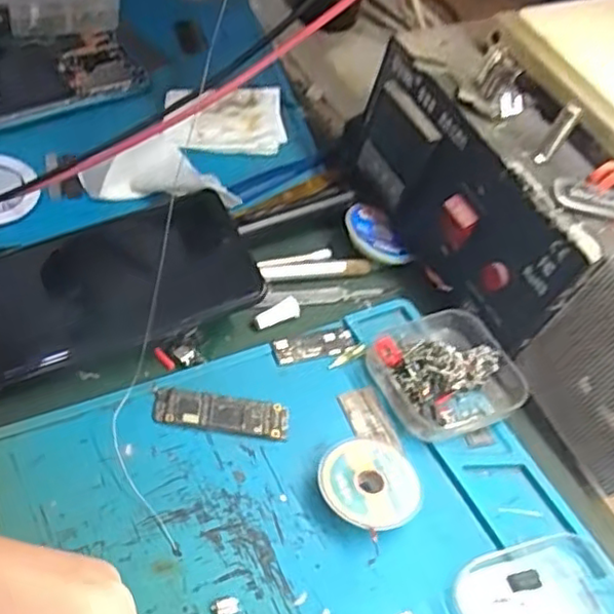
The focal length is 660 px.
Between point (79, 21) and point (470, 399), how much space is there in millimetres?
357

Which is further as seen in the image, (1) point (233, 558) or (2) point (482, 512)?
(2) point (482, 512)

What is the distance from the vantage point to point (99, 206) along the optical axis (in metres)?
0.388

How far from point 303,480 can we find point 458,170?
0.168 meters

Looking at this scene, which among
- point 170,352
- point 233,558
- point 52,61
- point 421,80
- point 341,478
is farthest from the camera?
point 52,61

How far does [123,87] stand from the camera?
45.2 centimetres

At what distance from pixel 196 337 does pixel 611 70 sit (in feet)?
0.764

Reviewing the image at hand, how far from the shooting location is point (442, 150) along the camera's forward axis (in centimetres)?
36.8

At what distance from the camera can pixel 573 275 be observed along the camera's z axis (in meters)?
0.318

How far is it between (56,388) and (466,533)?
20.2cm

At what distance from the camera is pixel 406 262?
1.306 feet

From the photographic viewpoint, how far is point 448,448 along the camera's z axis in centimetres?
32.7

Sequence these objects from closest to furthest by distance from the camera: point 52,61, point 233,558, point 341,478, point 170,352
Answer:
point 233,558
point 341,478
point 170,352
point 52,61

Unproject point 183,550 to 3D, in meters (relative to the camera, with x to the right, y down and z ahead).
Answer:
(-0.052, 0.105, 0.264)

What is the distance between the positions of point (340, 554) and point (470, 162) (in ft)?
0.639

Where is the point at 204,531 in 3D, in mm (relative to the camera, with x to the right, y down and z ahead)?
(-44, 98, 272)

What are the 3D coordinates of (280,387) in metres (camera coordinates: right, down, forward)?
(-0.014, 0.042, 0.336)

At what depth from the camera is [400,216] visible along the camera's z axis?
39.5 cm

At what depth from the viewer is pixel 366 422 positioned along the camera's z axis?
1.082 feet

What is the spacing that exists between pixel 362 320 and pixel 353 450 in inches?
3.41

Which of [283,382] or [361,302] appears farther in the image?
[361,302]

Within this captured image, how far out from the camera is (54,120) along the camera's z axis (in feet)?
1.394

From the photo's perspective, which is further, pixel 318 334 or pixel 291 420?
pixel 318 334
